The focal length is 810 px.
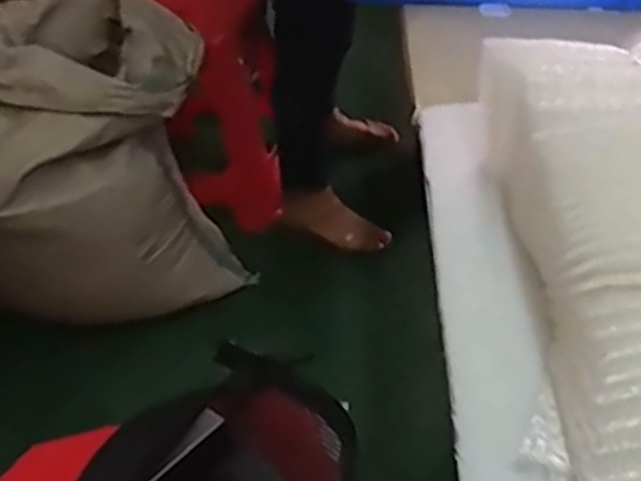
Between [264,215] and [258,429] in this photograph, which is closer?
[258,429]

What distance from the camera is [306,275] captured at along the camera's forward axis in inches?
67.54

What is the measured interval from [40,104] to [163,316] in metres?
0.464

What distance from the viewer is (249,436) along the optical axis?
72.4 centimetres

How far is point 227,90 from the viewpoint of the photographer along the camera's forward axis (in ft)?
6.022

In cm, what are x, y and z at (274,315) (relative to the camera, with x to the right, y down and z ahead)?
(-8.9, 15.2, 166.8)

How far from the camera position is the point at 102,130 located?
55.77 inches

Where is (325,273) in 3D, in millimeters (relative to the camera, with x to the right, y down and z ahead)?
(13, 69, 1713)

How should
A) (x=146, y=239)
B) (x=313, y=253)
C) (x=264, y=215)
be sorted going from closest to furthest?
1. (x=146, y=239)
2. (x=313, y=253)
3. (x=264, y=215)

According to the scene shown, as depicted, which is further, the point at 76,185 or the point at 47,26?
the point at 47,26

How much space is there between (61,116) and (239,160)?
22.12 inches

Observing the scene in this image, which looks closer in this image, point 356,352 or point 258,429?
point 258,429

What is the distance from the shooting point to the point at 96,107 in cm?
141.7

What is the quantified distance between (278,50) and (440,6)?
0.861 meters

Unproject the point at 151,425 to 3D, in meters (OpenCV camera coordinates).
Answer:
(-0.141, 0.158, 0.722)

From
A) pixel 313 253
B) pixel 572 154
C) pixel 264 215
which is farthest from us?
pixel 264 215

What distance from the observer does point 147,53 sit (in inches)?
58.37

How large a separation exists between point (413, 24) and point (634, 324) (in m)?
0.659

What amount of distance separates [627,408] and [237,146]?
5.081ft

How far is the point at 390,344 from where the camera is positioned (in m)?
1.633

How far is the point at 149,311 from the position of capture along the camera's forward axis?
5.320 feet

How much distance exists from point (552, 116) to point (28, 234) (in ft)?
3.605

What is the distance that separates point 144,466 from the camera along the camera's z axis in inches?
27.17
